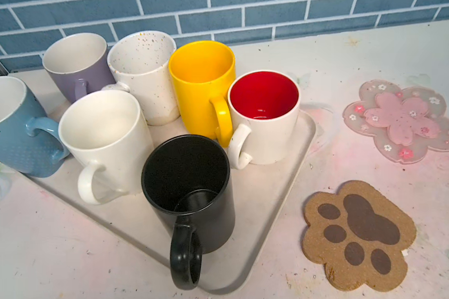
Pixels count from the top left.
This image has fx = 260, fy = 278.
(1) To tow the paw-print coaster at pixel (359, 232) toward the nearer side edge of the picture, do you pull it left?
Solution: no
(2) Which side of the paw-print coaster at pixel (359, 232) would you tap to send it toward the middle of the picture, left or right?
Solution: right
